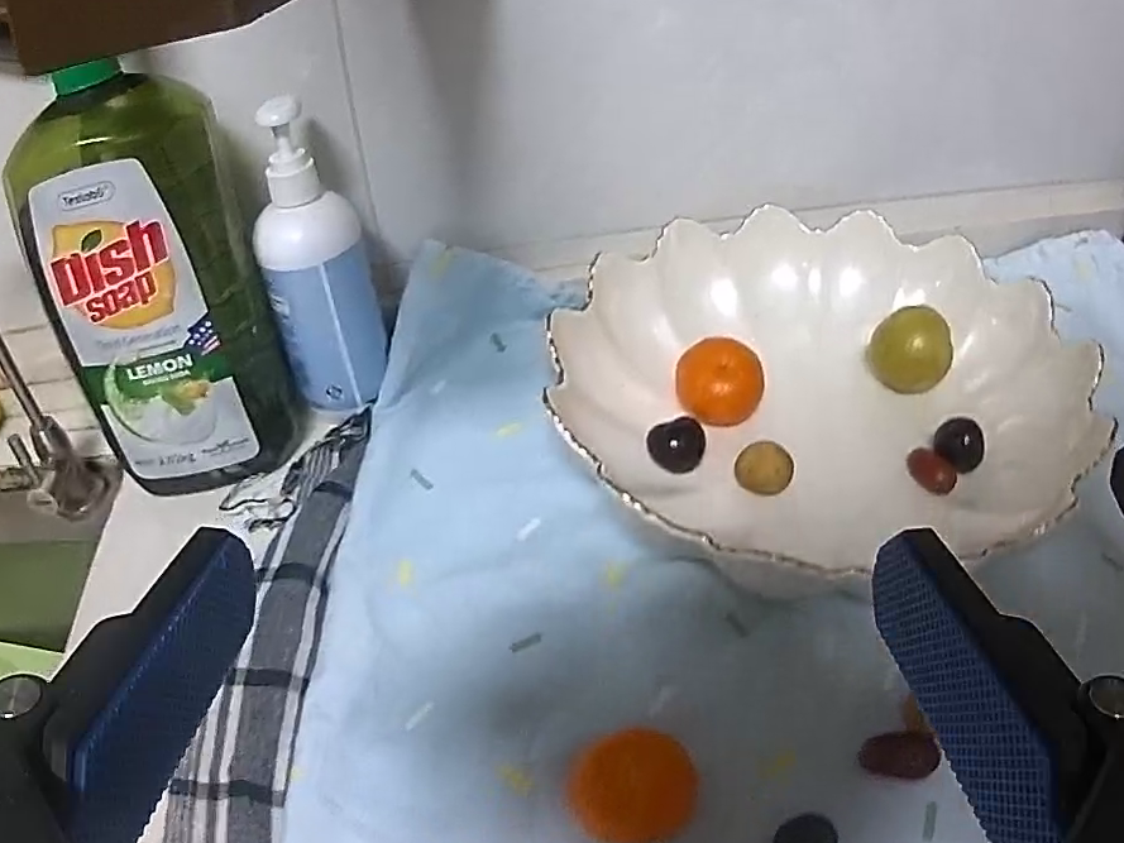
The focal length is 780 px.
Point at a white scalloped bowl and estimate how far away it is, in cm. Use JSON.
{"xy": [827, 267], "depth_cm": 46.5}
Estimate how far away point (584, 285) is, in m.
0.480
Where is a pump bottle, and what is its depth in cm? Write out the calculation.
Location: (317, 267)
Edge pixels: (262, 270), (366, 243)
Size in the image = sqrt((366 - 262)^2 + (270 - 243)^2) = 107 px
Physical size ≈ 5.7 cm
Distance = focal length * physical size / size in the image = 780 * 5.7 / 107 = 41.6 cm
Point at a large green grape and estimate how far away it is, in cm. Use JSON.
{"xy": [912, 349], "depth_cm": 39.1}
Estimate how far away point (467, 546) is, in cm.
35.5
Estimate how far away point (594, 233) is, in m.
0.482
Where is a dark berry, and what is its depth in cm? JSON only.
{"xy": [804, 842], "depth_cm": 21.5}
